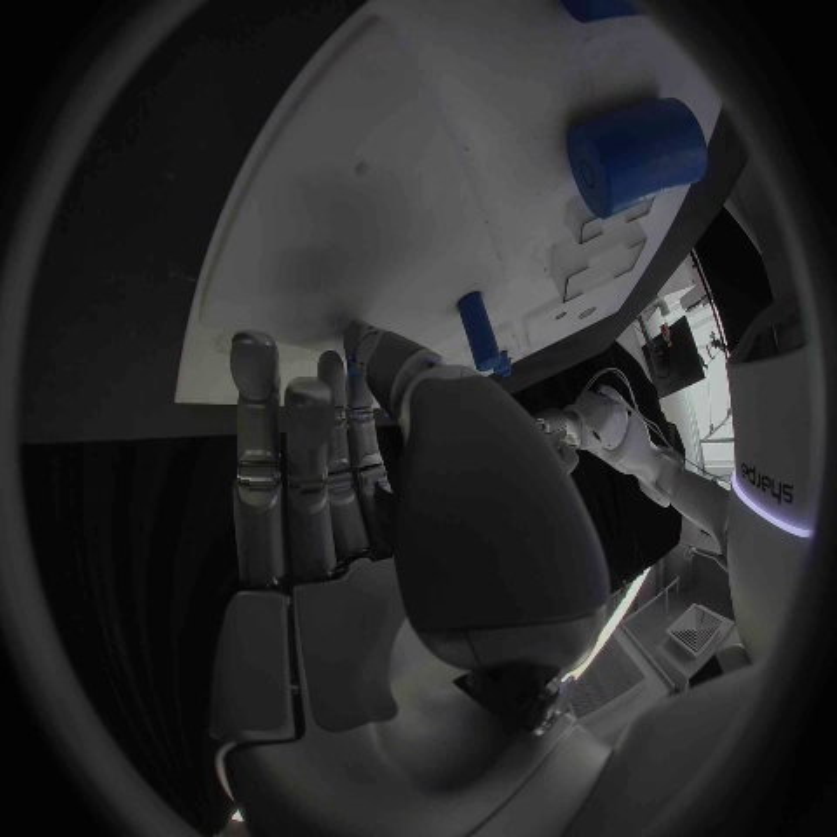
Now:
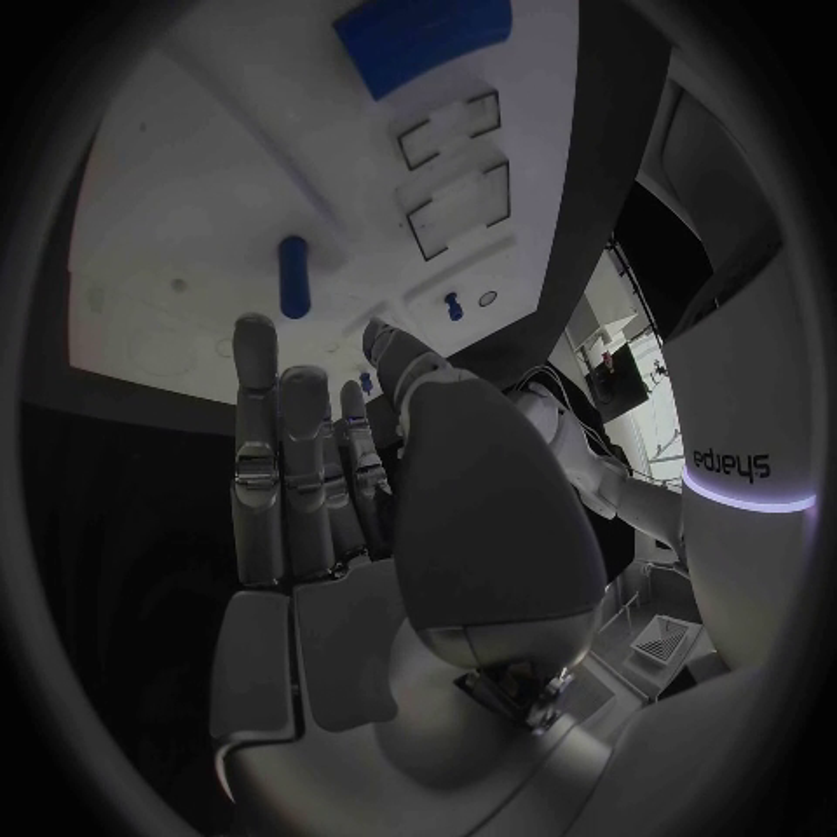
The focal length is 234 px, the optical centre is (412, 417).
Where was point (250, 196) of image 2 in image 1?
[452, 258]
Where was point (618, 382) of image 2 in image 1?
[674, 352]
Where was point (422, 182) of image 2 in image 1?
[584, 251]
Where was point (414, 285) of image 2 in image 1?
[536, 308]
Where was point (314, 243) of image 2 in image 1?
[486, 293]
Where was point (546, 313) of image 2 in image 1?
[625, 311]
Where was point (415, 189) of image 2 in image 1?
[576, 255]
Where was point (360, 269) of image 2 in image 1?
[502, 302]
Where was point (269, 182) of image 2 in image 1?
[473, 247]
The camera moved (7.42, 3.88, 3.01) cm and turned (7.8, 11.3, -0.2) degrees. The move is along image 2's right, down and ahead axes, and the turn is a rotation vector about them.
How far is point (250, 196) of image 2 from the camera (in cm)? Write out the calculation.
In image 1: (452, 258)
Lens distortion: too large to triangulate
Depth ≈ 7.5 cm
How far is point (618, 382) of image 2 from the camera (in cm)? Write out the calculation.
In image 1: (674, 352)
Lens distortion: too large to triangulate
Depth ≈ 130.1 cm
